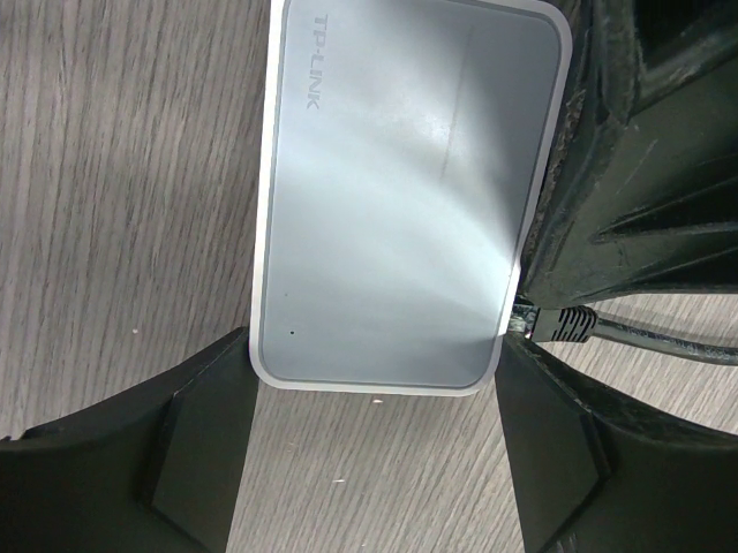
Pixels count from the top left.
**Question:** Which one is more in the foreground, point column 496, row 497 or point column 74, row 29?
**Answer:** point column 74, row 29

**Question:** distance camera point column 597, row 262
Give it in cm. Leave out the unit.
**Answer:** 11.5

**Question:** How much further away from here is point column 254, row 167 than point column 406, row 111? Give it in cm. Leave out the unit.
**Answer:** 2.3

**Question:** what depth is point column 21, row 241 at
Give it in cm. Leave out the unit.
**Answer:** 13.6

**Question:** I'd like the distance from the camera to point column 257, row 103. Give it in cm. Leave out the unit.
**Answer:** 13.1

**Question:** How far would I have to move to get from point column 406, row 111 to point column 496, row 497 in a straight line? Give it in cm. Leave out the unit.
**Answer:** 14.9

